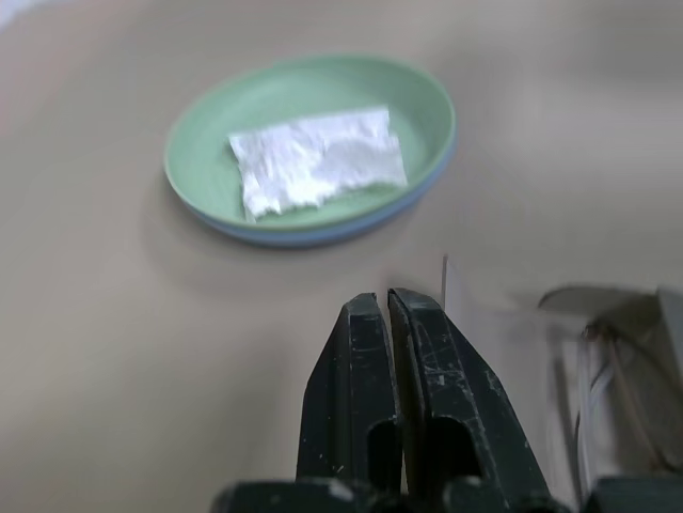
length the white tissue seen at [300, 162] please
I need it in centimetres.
10.6

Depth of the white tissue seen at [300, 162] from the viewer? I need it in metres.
0.277

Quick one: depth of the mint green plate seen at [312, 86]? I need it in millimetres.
325

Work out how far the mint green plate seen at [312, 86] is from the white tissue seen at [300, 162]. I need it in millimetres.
85

